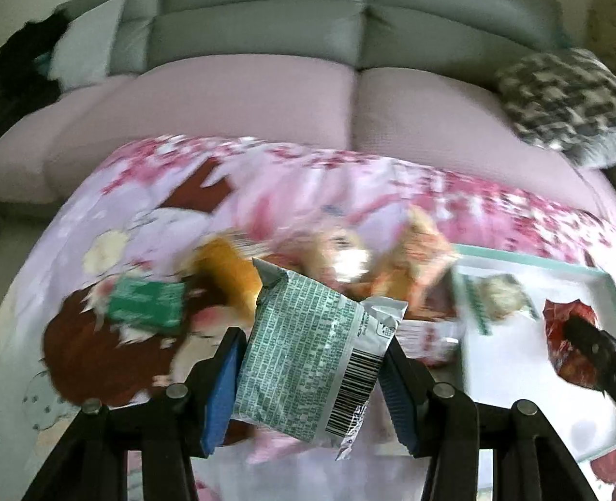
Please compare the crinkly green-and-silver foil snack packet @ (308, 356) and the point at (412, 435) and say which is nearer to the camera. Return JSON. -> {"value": "point at (412, 435)"}
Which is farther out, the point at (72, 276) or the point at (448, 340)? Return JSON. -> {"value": "point at (72, 276)"}
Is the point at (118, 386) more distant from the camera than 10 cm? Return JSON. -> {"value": true}
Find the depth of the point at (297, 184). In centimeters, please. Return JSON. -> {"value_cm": 35.5}
